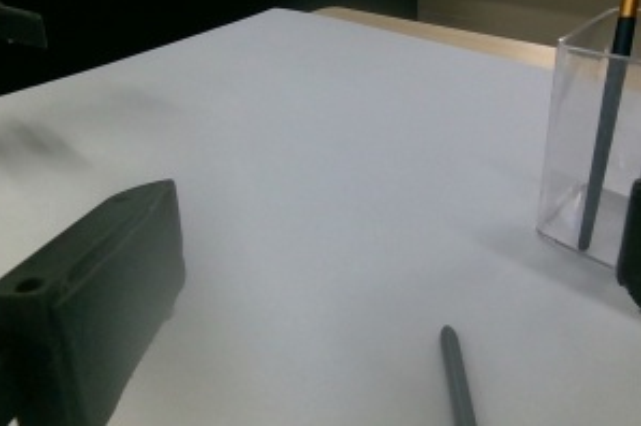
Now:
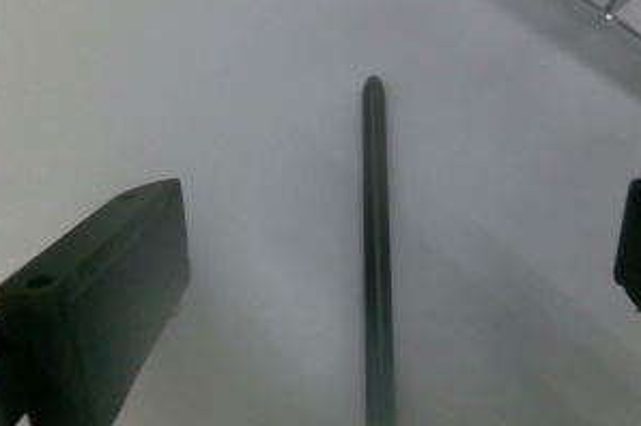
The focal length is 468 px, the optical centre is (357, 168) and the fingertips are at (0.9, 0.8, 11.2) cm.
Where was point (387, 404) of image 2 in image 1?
out of view
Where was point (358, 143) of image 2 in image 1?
[441, 378]
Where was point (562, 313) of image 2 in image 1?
out of view
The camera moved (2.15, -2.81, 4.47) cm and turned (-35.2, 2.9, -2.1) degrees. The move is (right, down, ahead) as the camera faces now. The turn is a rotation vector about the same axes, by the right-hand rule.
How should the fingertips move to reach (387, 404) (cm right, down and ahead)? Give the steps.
In image 1: out of view, so can't triangulate
Depth by eye ≈ 12.1 cm
Right of the camera = (x - centre x) · depth / focal length = (387 - 357) · 12.1 / 468 = 0.8 cm
Down from the camera = (y - centre y) · depth / focal length = (404 - 168) · 12.1 / 468 = 6.1 cm
From the fingertips = (right, down, depth) - fingertips = (0.8, 6.1, 12.1) - (0.9, 0.8, 11.2) = (-0.1, 5.3, 0.9) cm
Would the fingertips close on that exact spot? no
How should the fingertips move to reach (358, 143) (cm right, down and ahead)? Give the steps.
In image 1: (441, 378)
Lens distortion: small
With the camera's turn undone = (441, 378) rotated by (35.2, -2.9, 2.1) degrees = (409, 79)
Disparity in y = 79 - 143 = -64 px
Pixels from centre = 79 - 168 = -89 px
Depth = (focal length · move down - pixels from centre · move ahead) / disparity = (468 · (-2.81) - (-89) · 4.47) / (-64) = (-1315.08 - (-397.83)) / (-64) = -917.25 / (-64) = 14.3 cm
Right of the camera = (x - centre x) · depth / focal length = (358 - 357) · 14.3 / 468 = 0.0 cm
Down from the camera = (y - centre y) · depth / focal length = (143 - 168) · 14.3 / 468 = -0.8 cm
From the fingertips = (right, down, depth) - fingertips = (0.0, -0.8, 14.3) - (0.9, 0.8, 11.2) = (-0.9, -1.6, 3.1) cm
Would the fingertips close on that exact spot? no
